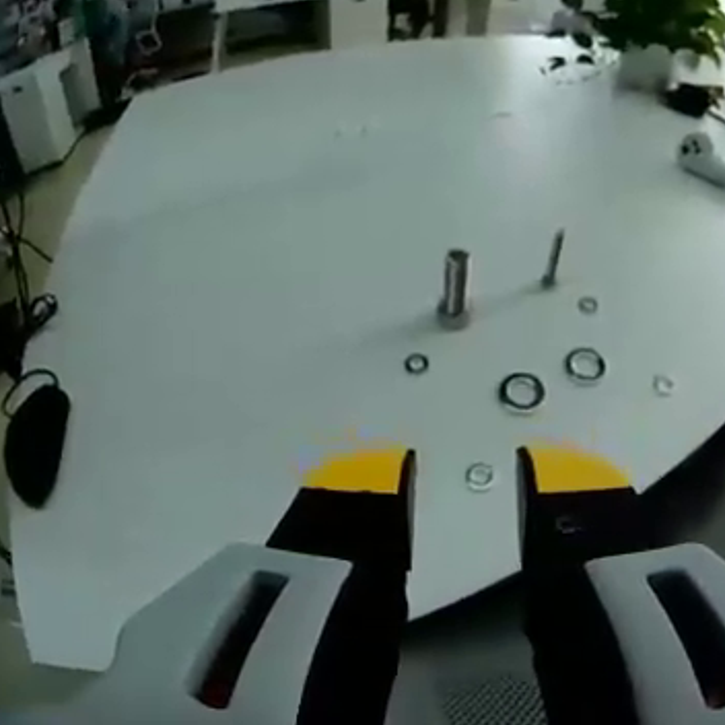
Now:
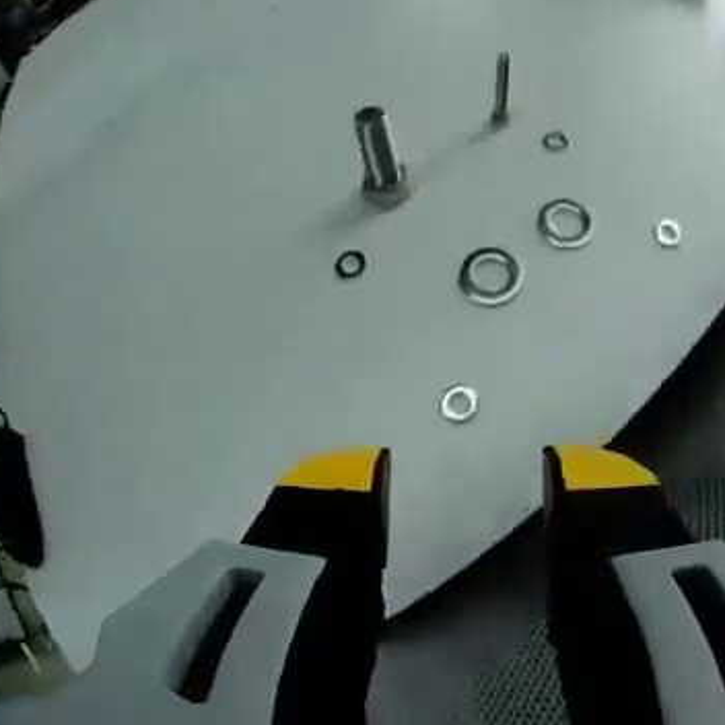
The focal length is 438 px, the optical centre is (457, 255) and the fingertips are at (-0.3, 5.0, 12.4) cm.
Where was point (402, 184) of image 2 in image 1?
[467, 314]
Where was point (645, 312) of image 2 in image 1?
[637, 438]
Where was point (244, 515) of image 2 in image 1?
[274, 526]
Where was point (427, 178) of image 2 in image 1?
[485, 314]
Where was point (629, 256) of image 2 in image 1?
[631, 396]
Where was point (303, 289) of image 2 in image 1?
[367, 376]
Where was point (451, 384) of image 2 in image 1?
[477, 462]
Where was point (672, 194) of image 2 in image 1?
[673, 356]
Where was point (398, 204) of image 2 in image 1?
[459, 329]
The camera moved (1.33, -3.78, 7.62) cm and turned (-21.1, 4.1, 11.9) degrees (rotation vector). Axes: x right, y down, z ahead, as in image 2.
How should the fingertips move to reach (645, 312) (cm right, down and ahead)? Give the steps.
Match in image 1: (637, 438)
Lens distortion: too large to triangulate
Depth: about 23.9 cm
Right of the camera: about 11.0 cm
Down from the camera: about 3.3 cm
From the fingertips = (right, down, depth) - fingertips = (11.0, 3.3, 23.9) - (-0.3, 5.0, 12.4) = (11.3, -1.7, 11.5) cm
Between the fingers? no
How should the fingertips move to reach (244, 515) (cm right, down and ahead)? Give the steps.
Match in image 1: (274, 526)
Lens distortion: significant, but it mostly cancels in the depth
With the camera's turn undone = (274, 526) rotated by (21.1, -4.1, -11.9) degrees = (304, 372)
Shift in y = 372 - 515 = -143 px
Pixels from centre = 372 - 255 = 117 px
Depth = (focal length * move down - pixels from centre * move ahead) / shift = (438 * (-3.78) - 117 * 7.62) / (-143) = (-1655.64 - 891.54) / (-143) = -2547.18 / (-143) = 17.8 cm
Right of the camera: about -11.1 cm
Down from the camera: about 13.5 cm
From the fingertips = (right, down, depth) - fingertips = (-11.1, 13.5, 17.8) - (-0.3, 5.0, 12.4) = (-10.8, 8.5, 5.4) cm
Between the fingers? no
